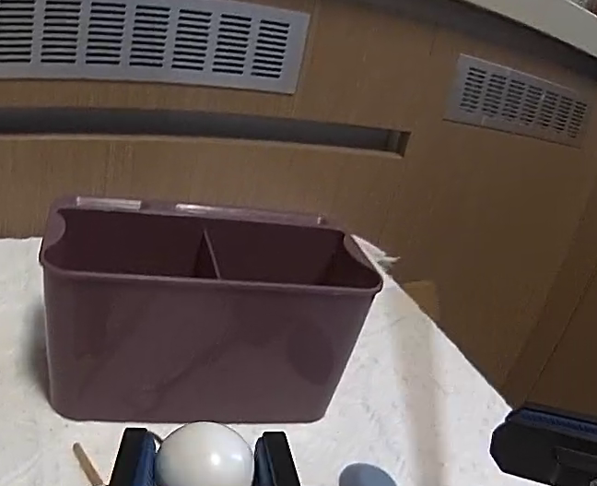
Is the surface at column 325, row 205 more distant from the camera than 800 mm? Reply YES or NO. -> NO
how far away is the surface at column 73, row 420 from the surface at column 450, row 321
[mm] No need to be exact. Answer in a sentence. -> The real-world distance between the surface at column 450, row 321 and the surface at column 73, row 420 is approximately 629 mm.
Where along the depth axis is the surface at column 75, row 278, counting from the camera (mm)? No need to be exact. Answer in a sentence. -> The surface at column 75, row 278 appears at a camera distance of 259 mm.
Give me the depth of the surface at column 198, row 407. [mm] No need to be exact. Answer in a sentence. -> The estimated depth of the surface at column 198, row 407 from the camera is 321 mm.
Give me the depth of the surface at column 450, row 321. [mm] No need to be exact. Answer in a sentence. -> The surface at column 450, row 321 lies at roughly 819 mm from the camera.
